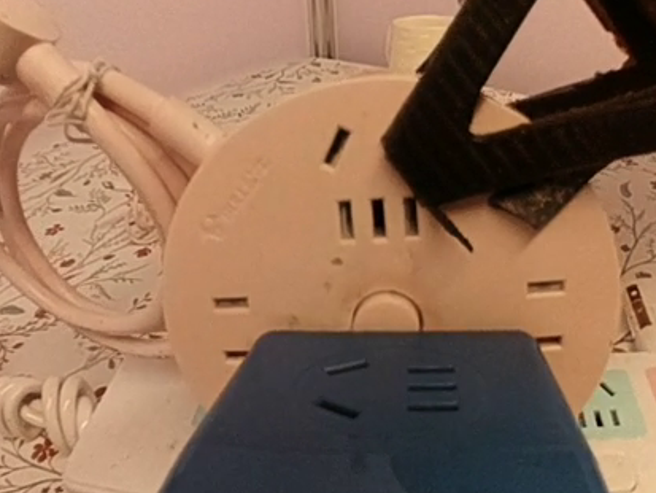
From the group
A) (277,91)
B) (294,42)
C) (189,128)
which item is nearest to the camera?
(189,128)

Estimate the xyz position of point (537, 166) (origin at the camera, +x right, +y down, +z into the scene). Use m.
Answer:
(0.036, -0.014, 0.088)

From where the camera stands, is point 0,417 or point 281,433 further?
point 0,417

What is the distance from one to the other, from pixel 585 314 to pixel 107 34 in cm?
65.9

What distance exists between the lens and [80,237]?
369 millimetres

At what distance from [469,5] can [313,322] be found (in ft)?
0.23

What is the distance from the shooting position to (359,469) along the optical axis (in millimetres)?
62

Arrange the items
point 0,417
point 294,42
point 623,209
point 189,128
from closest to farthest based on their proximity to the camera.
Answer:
point 189,128
point 0,417
point 623,209
point 294,42

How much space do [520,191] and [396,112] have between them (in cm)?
2.7

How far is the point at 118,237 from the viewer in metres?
0.36

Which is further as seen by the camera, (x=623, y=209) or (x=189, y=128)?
(x=623, y=209)

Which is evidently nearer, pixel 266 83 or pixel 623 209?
pixel 623 209

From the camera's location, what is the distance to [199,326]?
0.385 ft

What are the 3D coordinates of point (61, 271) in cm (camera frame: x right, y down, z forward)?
(-17.8, 1.6, 33.3)

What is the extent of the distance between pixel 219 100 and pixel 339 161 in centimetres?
56.8

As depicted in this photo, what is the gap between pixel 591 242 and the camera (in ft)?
0.32

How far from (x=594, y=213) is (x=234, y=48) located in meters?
0.73

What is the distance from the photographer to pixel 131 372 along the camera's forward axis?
0.20 metres

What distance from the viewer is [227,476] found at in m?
0.06

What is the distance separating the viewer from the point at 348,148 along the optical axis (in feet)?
0.33

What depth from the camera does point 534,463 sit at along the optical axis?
60 millimetres

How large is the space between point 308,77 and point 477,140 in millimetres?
642

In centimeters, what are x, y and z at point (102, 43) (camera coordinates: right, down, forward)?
(-28.3, -24.8, 60.3)
